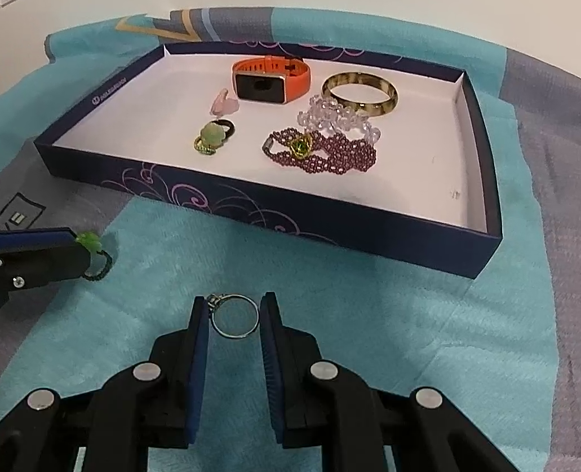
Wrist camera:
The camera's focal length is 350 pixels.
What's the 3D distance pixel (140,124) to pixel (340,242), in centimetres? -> 19.0 centimetres.
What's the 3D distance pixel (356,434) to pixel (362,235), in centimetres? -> 10.7 centimetres.
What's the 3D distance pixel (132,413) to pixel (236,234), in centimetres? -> 12.3 centimetres.
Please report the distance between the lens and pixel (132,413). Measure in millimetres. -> 62 millimetres.
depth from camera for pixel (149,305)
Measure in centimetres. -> 15.1 centimetres.
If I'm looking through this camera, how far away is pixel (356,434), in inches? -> 2.4 inches.
